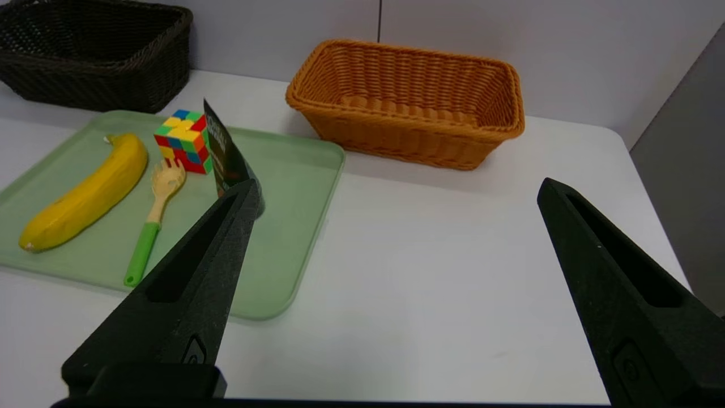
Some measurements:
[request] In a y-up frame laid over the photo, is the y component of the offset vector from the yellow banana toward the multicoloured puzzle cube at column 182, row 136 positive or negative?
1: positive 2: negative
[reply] 1
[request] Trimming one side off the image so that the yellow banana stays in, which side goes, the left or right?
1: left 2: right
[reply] 2
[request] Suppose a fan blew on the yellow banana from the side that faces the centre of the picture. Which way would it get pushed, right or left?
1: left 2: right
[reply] 1
